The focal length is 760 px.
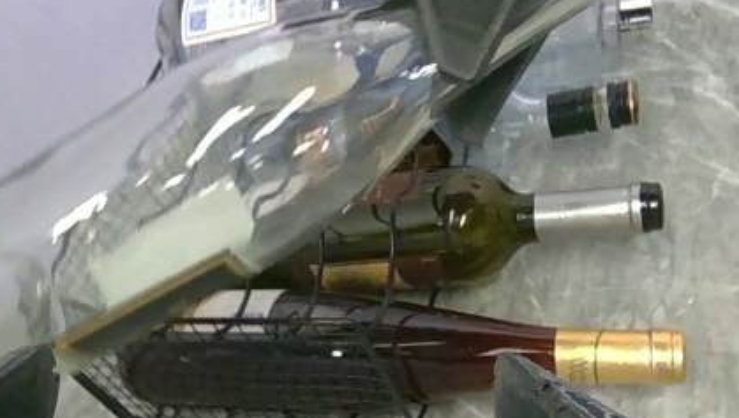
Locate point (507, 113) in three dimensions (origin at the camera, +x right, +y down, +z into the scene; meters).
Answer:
(0.103, -0.071, 0.602)

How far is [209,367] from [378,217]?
0.450ft

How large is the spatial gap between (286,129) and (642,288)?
293 mm

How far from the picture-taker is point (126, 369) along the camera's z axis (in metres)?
0.461

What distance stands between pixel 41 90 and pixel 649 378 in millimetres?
549

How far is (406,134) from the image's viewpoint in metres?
0.275

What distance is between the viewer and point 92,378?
443mm

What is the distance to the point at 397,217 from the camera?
0.468m

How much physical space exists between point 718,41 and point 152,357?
18.68 inches

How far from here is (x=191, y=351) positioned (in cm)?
44.1

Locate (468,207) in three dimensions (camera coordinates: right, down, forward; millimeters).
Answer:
(58, 0, 464)

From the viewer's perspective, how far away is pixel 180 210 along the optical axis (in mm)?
272

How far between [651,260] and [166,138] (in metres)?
0.331

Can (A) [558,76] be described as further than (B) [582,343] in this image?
Yes

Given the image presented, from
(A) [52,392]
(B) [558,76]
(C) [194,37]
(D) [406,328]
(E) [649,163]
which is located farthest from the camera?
(B) [558,76]

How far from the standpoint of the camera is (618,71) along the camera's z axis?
24.31 inches

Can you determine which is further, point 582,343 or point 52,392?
point 582,343

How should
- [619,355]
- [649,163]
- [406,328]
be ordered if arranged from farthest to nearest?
[649,163]
[406,328]
[619,355]

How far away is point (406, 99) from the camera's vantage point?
270 millimetres

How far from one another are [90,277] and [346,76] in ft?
0.389

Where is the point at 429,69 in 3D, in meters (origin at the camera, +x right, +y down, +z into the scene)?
(0.020, -0.047, 0.268)

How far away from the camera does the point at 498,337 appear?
1.359ft
